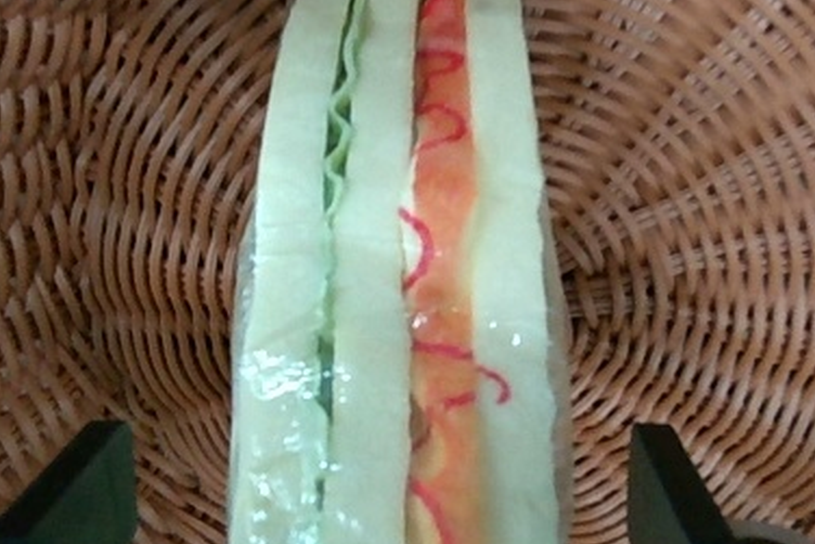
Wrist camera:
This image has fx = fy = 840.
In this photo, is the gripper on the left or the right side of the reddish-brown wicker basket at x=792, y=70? Left
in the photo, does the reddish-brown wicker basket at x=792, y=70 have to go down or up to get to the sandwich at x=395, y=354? Down
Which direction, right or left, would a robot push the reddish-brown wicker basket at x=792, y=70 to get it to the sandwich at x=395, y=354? Left
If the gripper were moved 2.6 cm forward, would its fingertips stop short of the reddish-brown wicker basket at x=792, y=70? Yes
